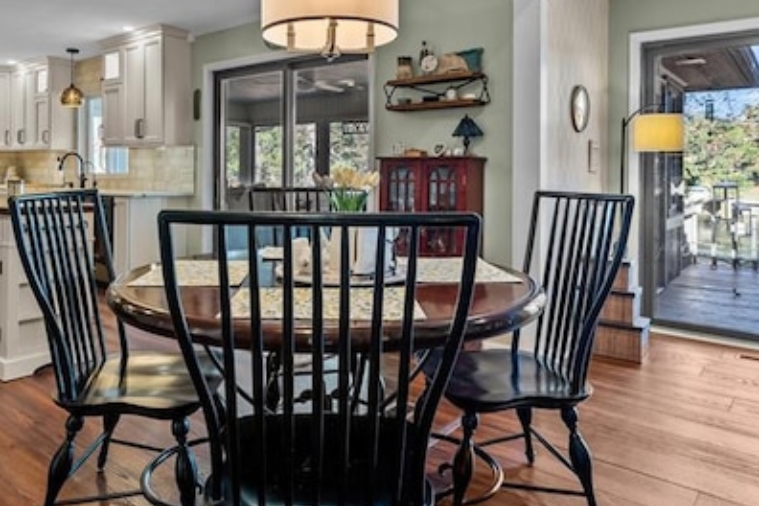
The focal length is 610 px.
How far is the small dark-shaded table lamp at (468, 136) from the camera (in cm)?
374.2
